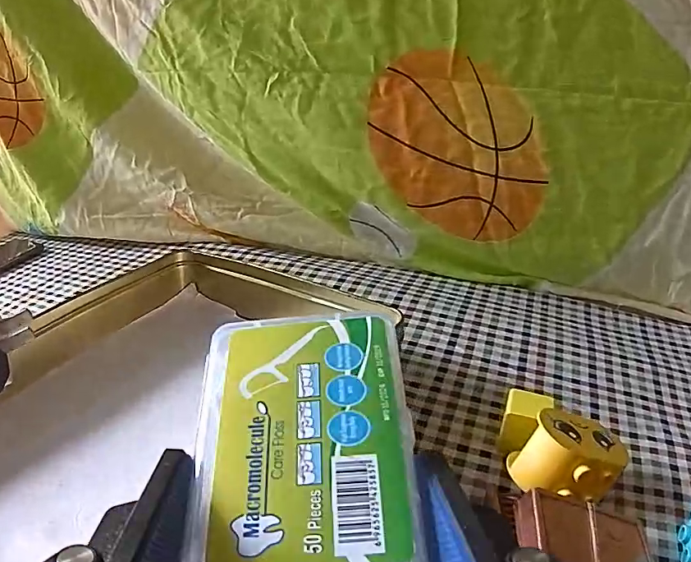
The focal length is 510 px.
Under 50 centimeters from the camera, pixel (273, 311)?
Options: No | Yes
Yes
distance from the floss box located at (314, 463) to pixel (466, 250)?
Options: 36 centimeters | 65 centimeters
36 centimeters
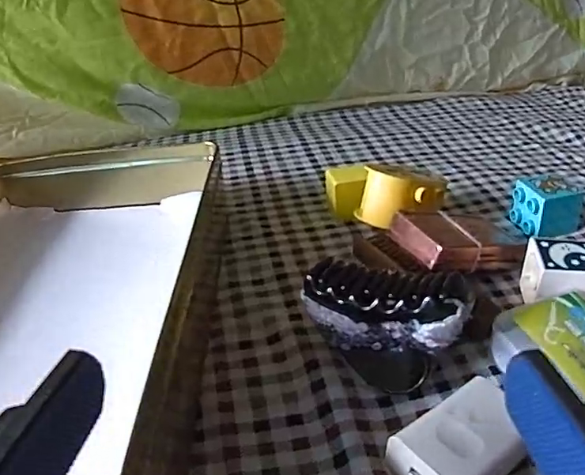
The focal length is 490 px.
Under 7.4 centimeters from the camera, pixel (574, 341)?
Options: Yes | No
No
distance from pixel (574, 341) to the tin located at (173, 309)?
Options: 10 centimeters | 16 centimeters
16 centimeters
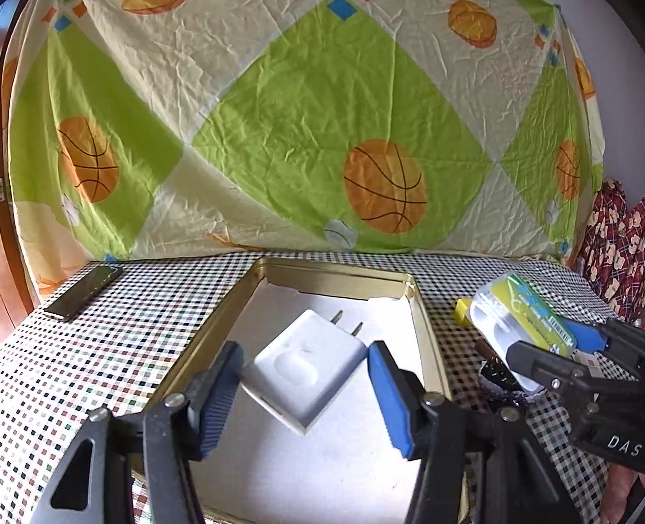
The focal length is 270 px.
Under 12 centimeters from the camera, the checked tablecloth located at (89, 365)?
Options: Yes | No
No
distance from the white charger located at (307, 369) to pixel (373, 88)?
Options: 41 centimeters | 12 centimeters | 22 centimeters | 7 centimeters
41 centimeters
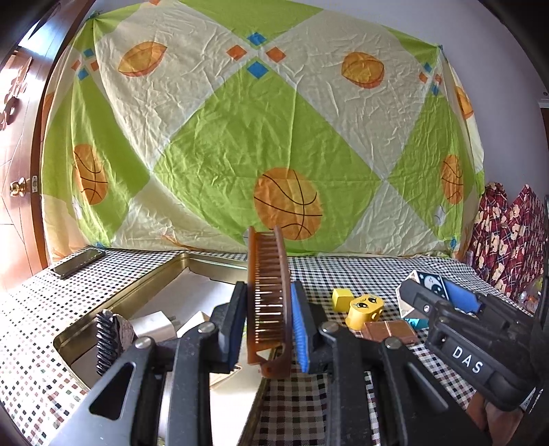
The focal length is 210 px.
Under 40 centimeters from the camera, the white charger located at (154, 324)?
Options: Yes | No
Yes
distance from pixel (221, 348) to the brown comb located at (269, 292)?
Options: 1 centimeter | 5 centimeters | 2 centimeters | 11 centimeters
5 centimeters
